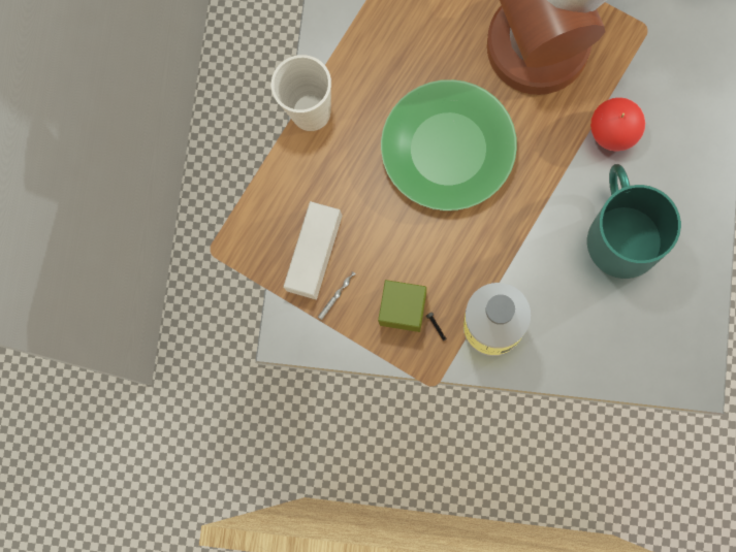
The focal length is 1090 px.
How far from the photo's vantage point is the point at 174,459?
2051 millimetres

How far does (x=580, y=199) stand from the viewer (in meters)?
1.300

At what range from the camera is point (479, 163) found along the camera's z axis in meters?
1.310

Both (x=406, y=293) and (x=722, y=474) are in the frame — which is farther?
(x=722, y=474)

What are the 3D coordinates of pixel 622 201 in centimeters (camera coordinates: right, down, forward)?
(29.4, -8.6, 126.0)

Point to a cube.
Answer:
(402, 305)

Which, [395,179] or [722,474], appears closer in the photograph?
[395,179]

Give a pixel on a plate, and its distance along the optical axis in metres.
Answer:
(448, 144), 1.316 metres

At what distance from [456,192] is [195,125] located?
98.7 cm

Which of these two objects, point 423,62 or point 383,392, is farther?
point 383,392

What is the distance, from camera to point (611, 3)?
1338 millimetres

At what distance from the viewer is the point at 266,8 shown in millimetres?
2190

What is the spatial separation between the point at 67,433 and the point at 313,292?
99.2 centimetres

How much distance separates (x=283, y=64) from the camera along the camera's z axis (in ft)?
4.072

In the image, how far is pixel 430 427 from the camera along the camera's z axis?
6.668 ft

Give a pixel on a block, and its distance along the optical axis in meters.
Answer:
(313, 250), 1.273 meters

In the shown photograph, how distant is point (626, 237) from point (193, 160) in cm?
109.2

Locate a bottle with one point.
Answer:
[496, 319]

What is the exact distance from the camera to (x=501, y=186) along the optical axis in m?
1.285

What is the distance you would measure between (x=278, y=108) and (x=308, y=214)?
0.917 m

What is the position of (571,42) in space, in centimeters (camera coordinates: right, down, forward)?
(22.3, -25.6, 119.9)
